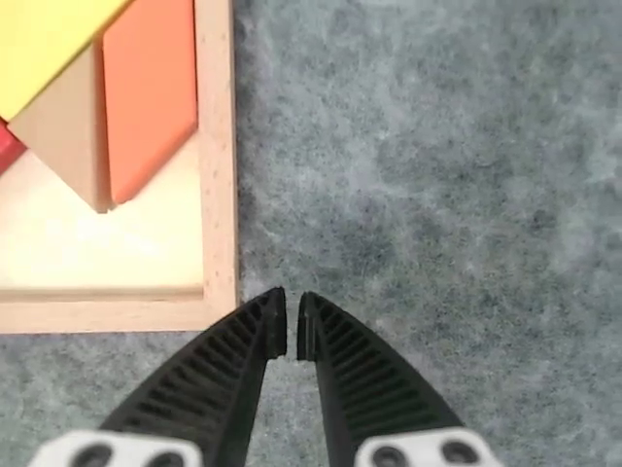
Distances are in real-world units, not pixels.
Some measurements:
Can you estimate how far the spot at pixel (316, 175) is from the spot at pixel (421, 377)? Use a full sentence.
The spot at pixel (421, 377) and the spot at pixel (316, 175) sit about 7.2 cm from each other.
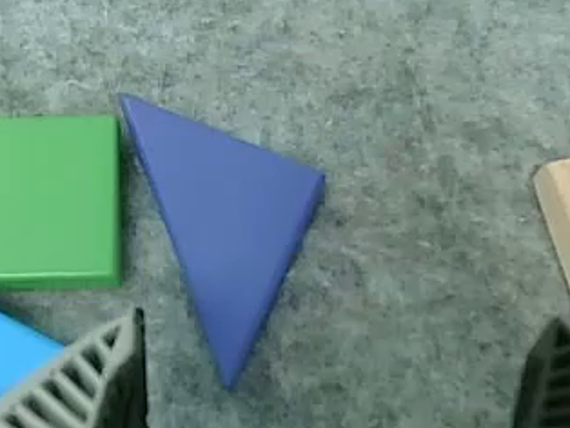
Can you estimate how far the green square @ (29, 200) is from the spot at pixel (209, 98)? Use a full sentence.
The spot at pixel (209, 98) and the green square @ (29, 200) sit about 4.9 cm from each other.
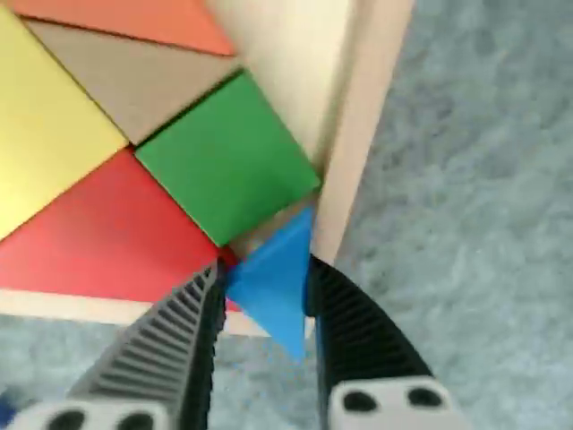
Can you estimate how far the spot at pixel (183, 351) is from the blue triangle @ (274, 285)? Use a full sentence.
The blue triangle @ (274, 285) and the spot at pixel (183, 351) sit about 3.3 cm from each other.
